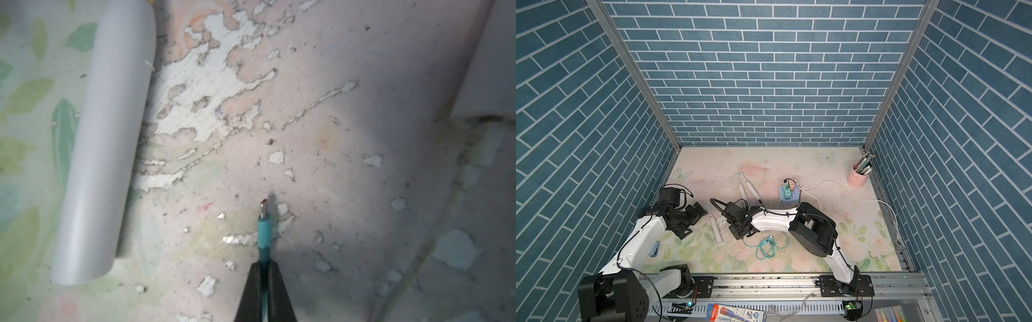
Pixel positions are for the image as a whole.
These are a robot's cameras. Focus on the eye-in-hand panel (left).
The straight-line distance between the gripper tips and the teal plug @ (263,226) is 2.3 centimeters.
